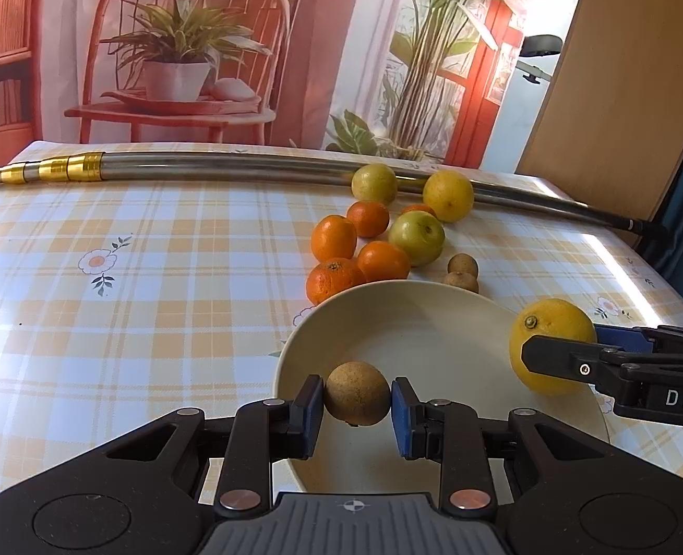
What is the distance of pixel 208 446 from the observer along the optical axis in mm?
89

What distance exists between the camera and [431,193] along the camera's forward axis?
38.9 cm

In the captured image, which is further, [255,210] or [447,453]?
[255,210]

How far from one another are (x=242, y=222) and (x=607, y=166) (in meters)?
0.730

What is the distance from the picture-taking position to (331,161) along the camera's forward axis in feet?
1.336

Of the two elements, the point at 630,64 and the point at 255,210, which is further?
the point at 630,64

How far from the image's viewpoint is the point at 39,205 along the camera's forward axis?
0.290 m

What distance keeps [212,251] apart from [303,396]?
0.196 m

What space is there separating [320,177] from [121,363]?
0.918 feet

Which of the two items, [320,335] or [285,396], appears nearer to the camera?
[285,396]

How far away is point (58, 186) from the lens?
0.321 meters

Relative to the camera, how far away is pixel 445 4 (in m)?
0.677

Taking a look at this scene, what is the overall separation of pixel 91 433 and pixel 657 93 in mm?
933

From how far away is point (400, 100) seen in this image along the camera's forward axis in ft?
2.679

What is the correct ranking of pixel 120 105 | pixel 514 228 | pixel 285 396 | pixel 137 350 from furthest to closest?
pixel 120 105 → pixel 514 228 → pixel 137 350 → pixel 285 396

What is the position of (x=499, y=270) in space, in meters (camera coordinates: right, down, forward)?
(0.152, -0.007, 0.354)

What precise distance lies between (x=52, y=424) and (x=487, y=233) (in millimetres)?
427

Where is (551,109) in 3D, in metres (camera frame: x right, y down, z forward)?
(0.451, -0.369, 0.700)

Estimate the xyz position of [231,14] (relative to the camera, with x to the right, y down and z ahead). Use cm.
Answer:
(-22.8, -53.6, 64.0)

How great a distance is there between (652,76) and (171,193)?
85.1 centimetres

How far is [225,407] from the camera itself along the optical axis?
0.605ft

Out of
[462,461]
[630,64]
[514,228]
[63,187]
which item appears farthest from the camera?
[630,64]

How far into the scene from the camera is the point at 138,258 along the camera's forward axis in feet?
0.854
